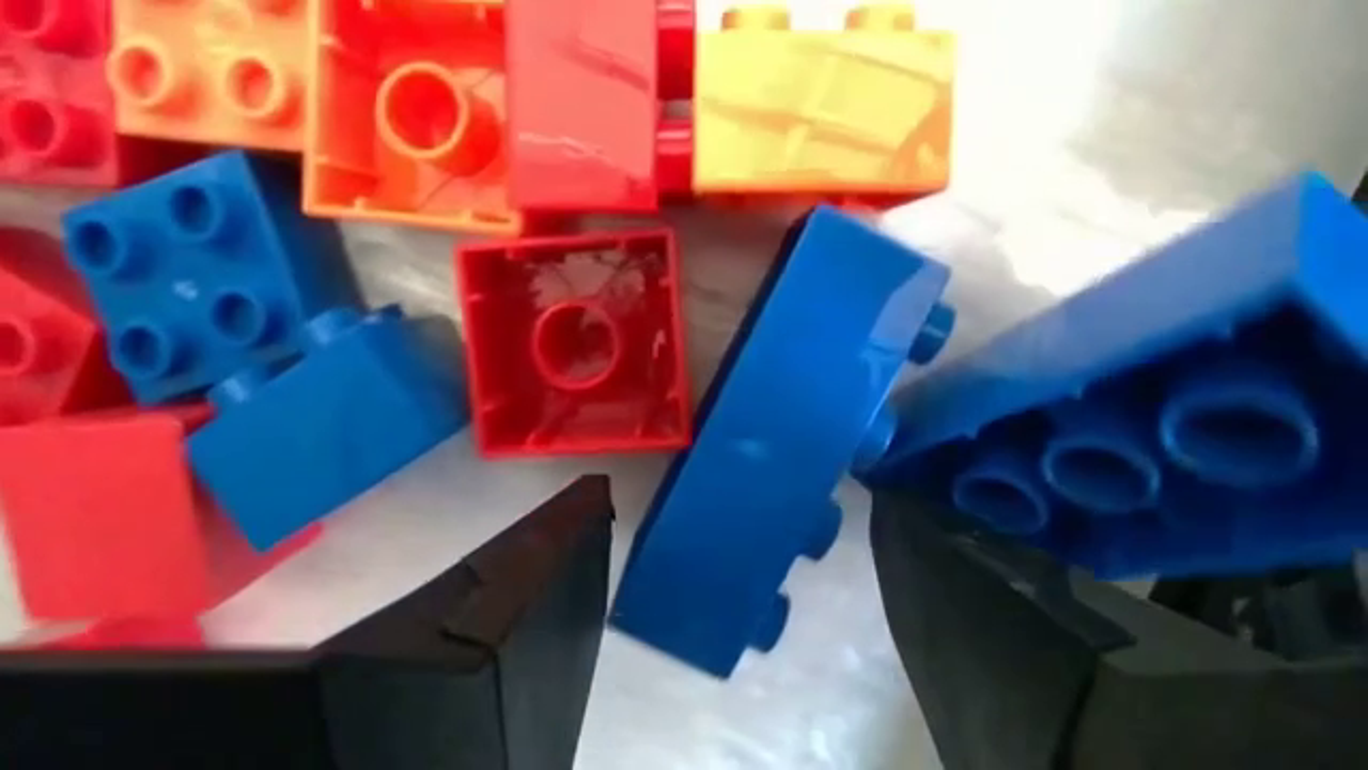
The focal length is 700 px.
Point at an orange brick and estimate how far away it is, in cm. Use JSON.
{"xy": [206, 65], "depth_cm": 9.9}
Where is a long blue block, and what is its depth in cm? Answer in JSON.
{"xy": [1142, 435], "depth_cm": 6.8}
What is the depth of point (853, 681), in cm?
12.9
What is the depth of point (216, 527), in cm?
10.5
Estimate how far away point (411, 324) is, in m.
0.109
